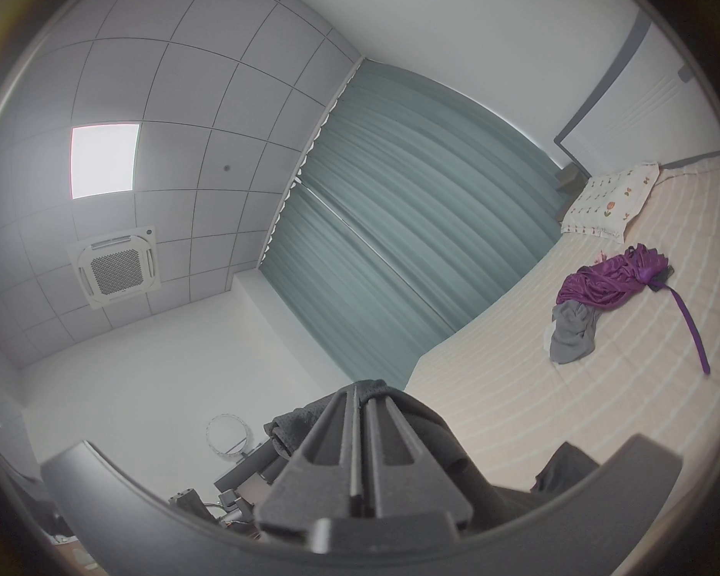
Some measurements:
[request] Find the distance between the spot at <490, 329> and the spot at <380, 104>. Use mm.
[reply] Roughly 2213 millimetres
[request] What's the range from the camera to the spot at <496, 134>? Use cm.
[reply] Roughly 118.9 centimetres
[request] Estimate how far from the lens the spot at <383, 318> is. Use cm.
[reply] Roughly 220.5 centimetres
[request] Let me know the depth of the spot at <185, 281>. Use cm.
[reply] Roughly 212.6 centimetres
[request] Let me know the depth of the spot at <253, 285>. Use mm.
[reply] Roughly 2894 millimetres
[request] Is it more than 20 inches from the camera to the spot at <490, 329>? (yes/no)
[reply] Yes
